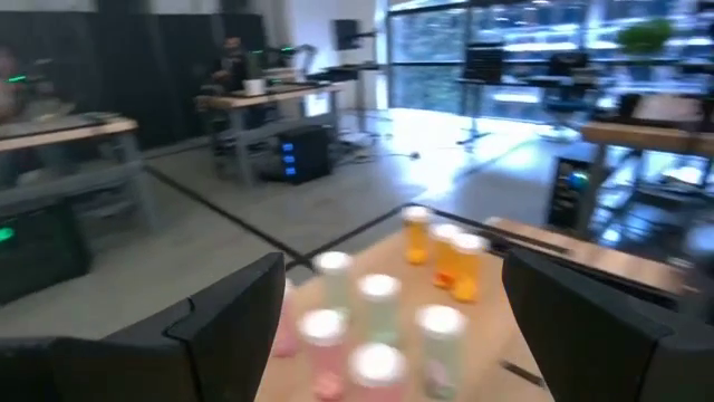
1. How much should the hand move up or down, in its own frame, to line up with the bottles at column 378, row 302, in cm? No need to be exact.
Down: 10 cm.
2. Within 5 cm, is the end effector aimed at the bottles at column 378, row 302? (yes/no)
No.
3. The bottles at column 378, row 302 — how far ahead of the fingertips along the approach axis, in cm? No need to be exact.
Approx. 13 cm.
